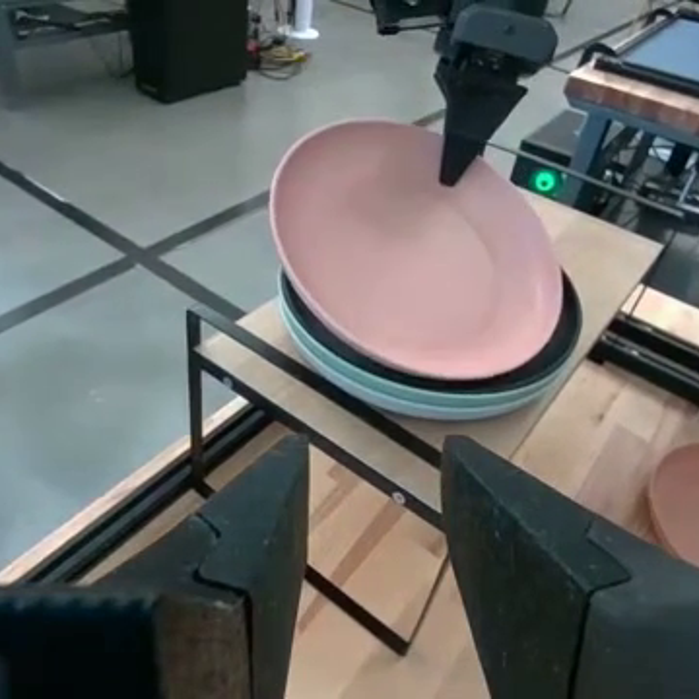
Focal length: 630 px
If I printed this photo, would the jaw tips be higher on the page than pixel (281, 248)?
No.
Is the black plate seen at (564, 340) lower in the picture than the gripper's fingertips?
No.
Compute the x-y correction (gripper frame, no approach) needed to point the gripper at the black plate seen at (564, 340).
Right by 13.7 centimetres, down by 7.1 centimetres.
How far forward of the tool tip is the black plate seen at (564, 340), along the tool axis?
27.6 centimetres.
